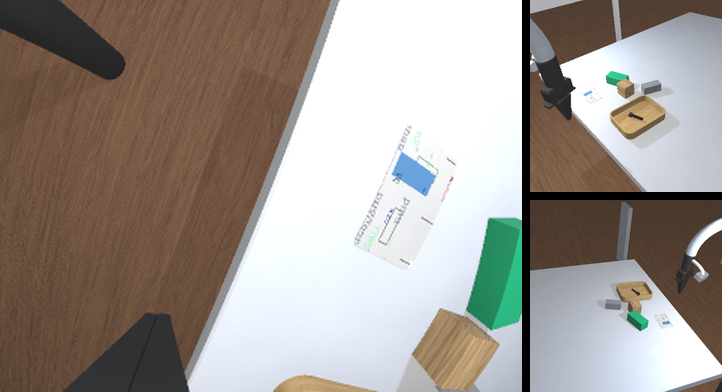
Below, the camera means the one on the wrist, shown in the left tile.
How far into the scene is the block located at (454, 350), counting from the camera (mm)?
194 mm

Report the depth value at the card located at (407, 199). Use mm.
203 mm

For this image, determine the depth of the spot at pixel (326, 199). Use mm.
195 mm

